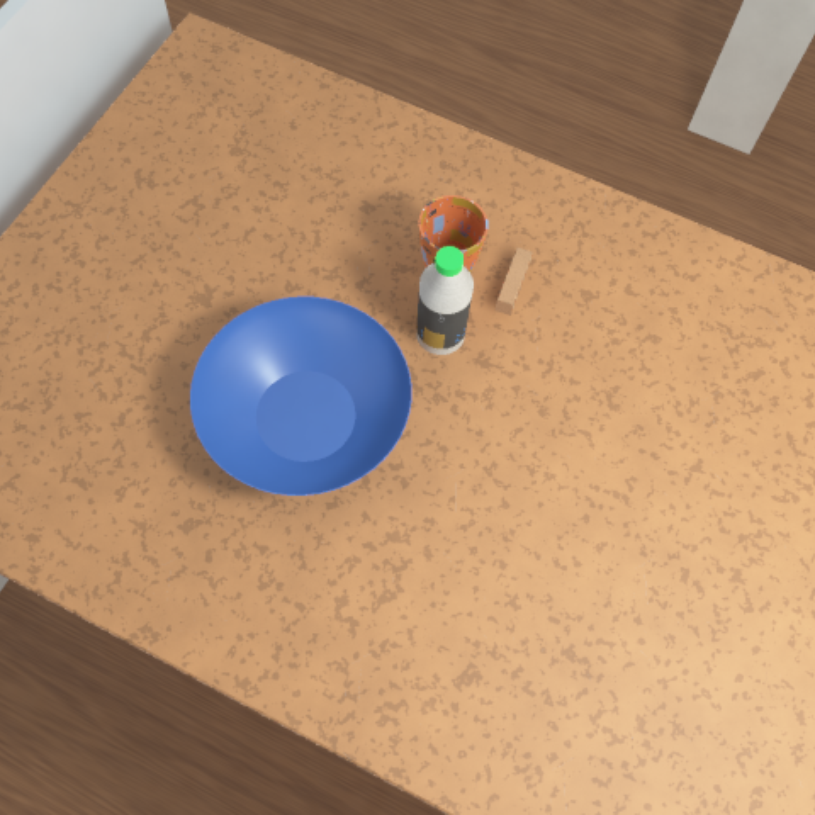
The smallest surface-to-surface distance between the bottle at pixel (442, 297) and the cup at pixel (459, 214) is 0.010 m.
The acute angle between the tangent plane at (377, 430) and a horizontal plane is 41°.
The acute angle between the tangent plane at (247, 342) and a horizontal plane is 47°.
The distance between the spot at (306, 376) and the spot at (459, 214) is 0.264 m.
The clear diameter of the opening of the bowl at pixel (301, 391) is 0.240 m.
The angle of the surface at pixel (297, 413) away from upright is 90°.
